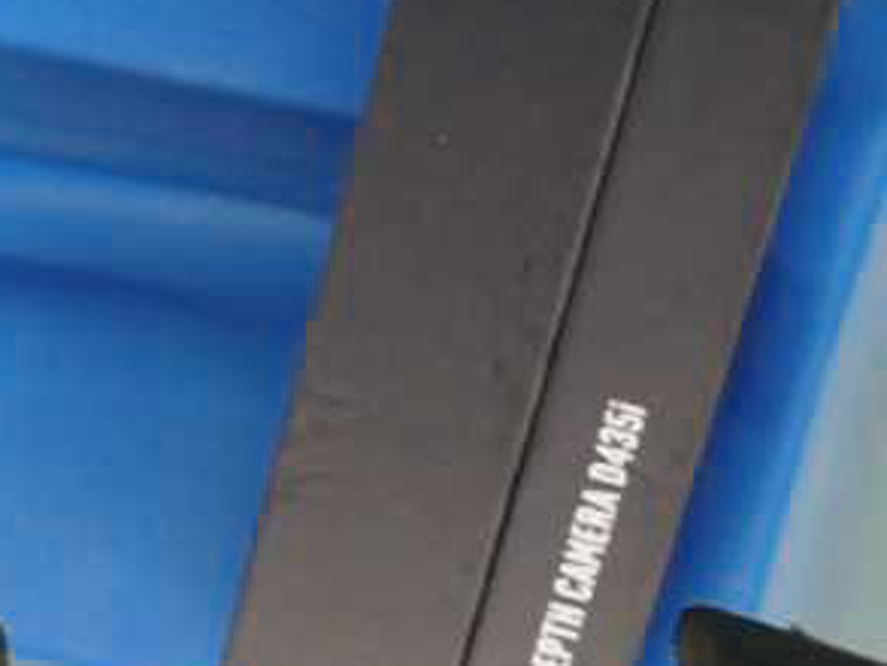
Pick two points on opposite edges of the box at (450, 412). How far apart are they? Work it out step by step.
True size ≈ 5.0 cm
Endpoints: (301, 370), (691, 482)
Apparent size = sqrt((691 - 301)^2 + (482 - 370)^2) = 406 px
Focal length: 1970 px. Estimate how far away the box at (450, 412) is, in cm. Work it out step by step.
Distance = focal length * true size / apparent size = 1970 * 5.0 / 406 = 24.3 cm
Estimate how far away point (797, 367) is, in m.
0.33
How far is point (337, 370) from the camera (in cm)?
24.4
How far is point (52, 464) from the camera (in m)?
0.35
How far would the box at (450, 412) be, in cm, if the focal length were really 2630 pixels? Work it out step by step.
Distance = focal length * true size / apparent size = 2630 * 5.0 / 406 = 32.4 cm
